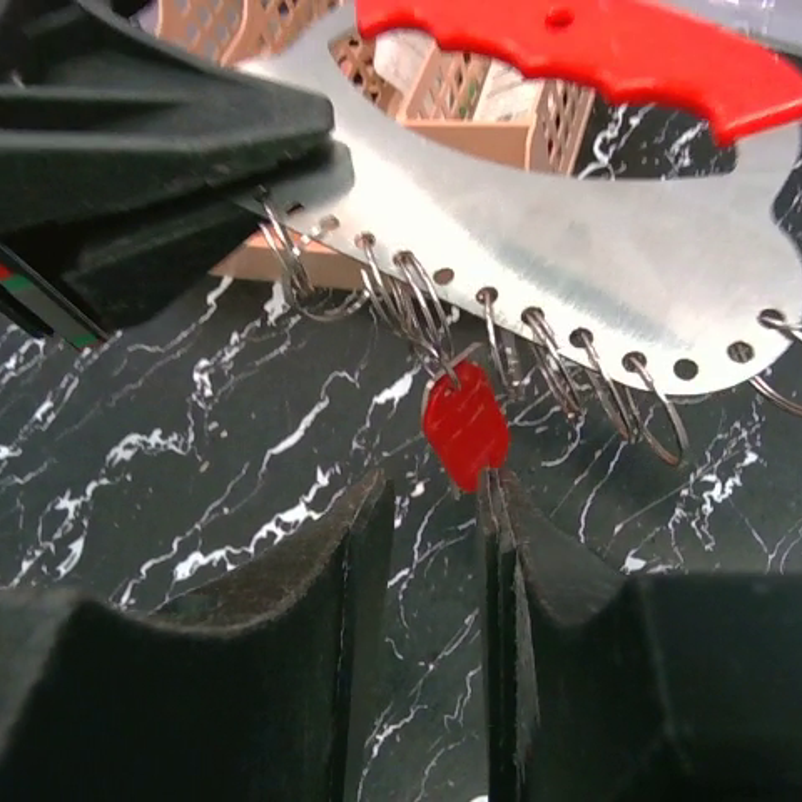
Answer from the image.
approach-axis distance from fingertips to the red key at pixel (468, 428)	13 mm
